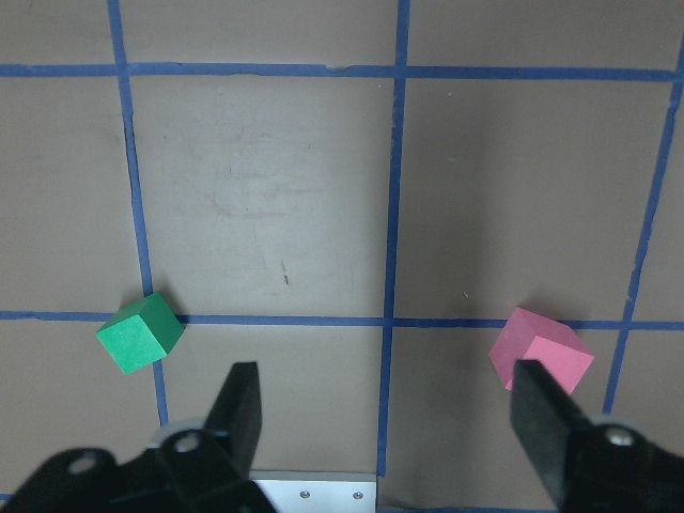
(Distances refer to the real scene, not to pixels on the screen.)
pixel (x=247, y=459)–pixel (x=529, y=415) distance: 3.0 inches
pixel of the green cube: (x=137, y=331)
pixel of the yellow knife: yellow knife not found
